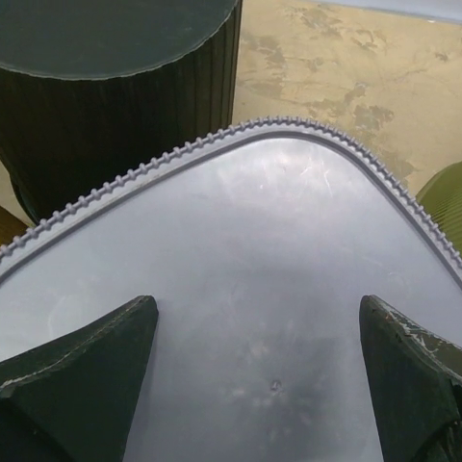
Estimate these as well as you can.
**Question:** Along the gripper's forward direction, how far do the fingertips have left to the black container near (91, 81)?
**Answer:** approximately 0.108 m

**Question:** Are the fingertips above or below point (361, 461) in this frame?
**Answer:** above

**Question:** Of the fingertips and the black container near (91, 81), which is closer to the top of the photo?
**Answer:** the black container near (91, 81)

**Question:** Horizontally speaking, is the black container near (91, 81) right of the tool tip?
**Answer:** no

